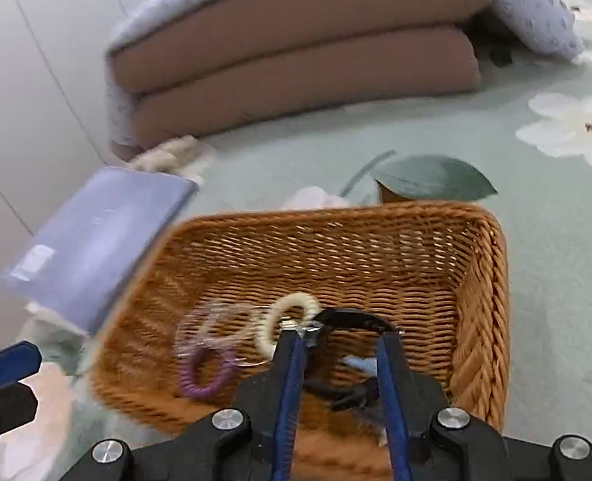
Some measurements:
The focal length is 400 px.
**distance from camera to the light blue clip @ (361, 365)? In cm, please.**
That's 21.8 centimeters.

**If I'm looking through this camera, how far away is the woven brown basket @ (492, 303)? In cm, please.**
Approximately 19.8 centimeters.

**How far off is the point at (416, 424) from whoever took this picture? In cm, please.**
7.5 centimeters.

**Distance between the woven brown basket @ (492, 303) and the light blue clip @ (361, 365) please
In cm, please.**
It comes to 8.1 centimeters.

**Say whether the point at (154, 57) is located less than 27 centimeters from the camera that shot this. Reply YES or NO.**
NO

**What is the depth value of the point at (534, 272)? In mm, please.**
Looks like 270 millimeters.

